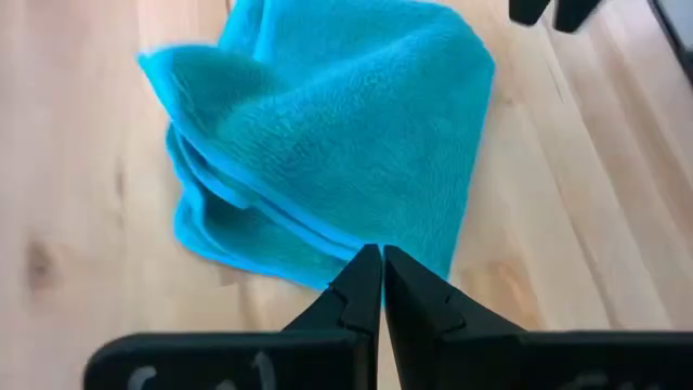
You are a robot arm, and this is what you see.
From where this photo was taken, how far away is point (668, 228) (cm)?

23.2 cm

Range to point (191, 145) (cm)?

11.9 cm

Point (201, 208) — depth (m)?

0.127 m

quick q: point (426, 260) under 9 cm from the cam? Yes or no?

no

